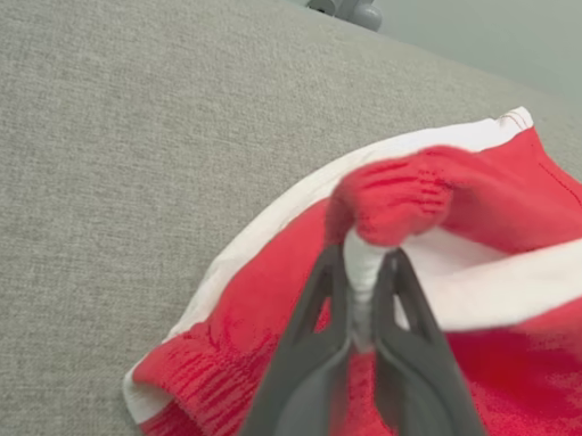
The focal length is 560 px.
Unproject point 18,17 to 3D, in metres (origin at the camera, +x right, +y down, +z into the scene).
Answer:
(-0.108, -0.080, 0.234)

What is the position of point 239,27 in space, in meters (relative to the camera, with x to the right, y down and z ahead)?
(-0.025, -0.096, 0.288)

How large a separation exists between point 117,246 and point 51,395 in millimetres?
52

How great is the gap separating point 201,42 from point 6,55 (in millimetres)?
84

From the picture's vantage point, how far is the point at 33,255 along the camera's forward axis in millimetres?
176

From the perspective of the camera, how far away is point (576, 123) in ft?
1.316

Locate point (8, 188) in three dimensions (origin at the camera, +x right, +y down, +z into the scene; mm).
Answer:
(-89, -9, 185)

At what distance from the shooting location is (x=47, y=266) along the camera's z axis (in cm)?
17.5

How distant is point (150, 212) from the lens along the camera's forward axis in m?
0.200

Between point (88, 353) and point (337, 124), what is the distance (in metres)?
0.157

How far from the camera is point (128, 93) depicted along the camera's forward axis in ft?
0.756

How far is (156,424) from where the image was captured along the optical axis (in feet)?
0.513

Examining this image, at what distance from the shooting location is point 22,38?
0.228 m

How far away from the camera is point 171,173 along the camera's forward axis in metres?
0.214

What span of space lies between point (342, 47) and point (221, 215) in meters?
0.153

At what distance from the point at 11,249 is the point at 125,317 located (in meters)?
0.039

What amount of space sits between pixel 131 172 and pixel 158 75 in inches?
2.24

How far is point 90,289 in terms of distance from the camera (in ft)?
0.575
